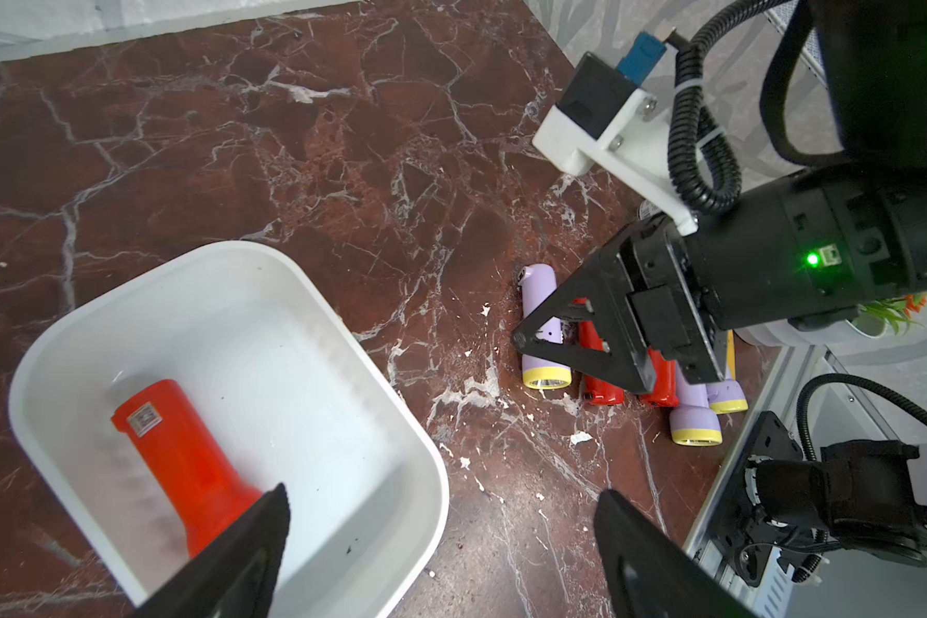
(1) sideways move needed to align with the shallow white plastic tray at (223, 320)? Answer in a sentence.
Solution: Measured left/right from the fingertips, the shallow white plastic tray sits 17.6 centimetres to the left.
(2) For this image, determine the depth of the shallow white plastic tray. Answer in a sentence.
Solution: The distance from the camera to the shallow white plastic tray is 28.3 centimetres.
